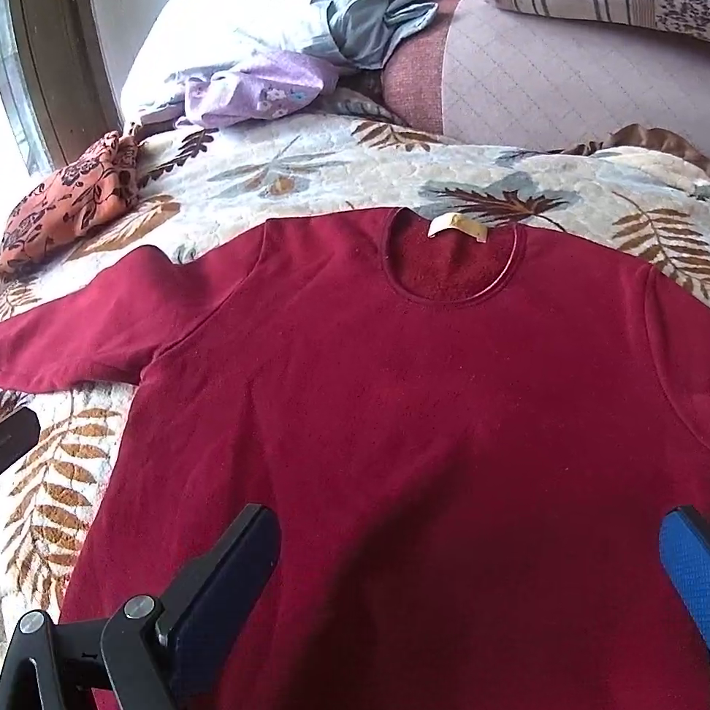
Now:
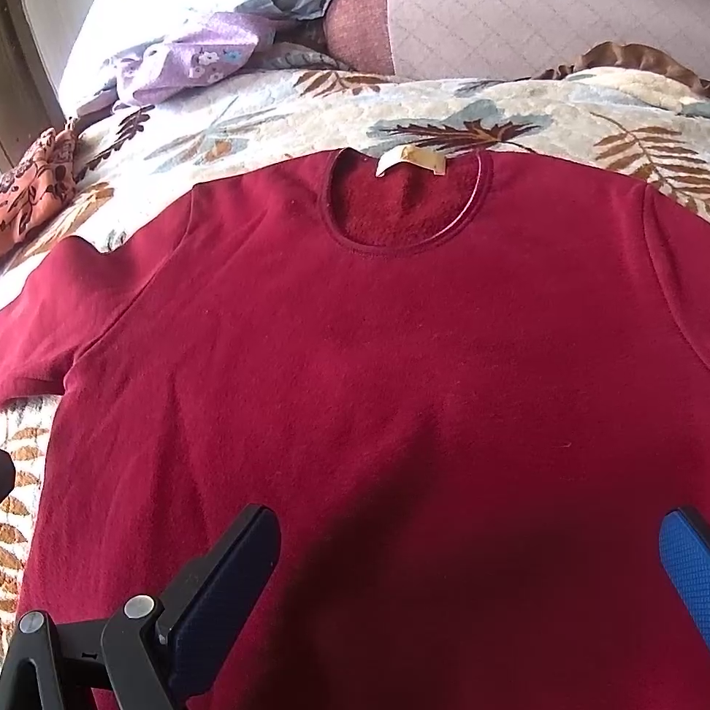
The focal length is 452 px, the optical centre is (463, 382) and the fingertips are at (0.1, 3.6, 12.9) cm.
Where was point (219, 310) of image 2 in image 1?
[292, 333]
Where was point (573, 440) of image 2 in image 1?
[573, 469]
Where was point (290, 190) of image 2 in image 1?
[354, 238]
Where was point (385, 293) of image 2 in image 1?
[433, 338]
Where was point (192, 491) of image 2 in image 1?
[265, 479]
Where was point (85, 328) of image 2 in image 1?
[165, 330]
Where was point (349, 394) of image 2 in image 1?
[402, 416]
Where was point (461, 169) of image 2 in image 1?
[499, 239]
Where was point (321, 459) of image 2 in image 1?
[375, 465]
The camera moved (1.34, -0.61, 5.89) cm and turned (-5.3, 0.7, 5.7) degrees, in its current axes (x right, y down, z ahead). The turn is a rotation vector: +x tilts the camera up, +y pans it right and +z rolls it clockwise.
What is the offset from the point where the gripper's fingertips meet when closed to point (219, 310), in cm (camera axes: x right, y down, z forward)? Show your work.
Match in image 1: (292, 333)
Lens distortion: too large to triangulate
Estimated depth ≈ 22.3 cm
Right of the camera ≈ -13.6 cm
Down from the camera ≈ -4.0 cm
Offset = (right, down, depth) - fingertips = (-13.6, -4.0, 22.3) - (0.1, 3.6, 12.9) = (-13.7, -7.6, 9.4) cm
If I closed now, would that point be between the fingertips? no
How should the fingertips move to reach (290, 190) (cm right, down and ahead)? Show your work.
Match in image 1: (354, 238)
Lens distortion: too large to triangulate
Estimated depth ≈ 26.9 cm
Right of the camera ≈ -11.7 cm
Down from the camera ≈ -13.0 cm
Offset = (right, down, depth) - fingertips = (-11.7, -13.0, 26.9) - (0.1, 3.6, 12.9) = (-11.8, -16.6, 14.0) cm
If I closed now, would that point be between the fingertips? no
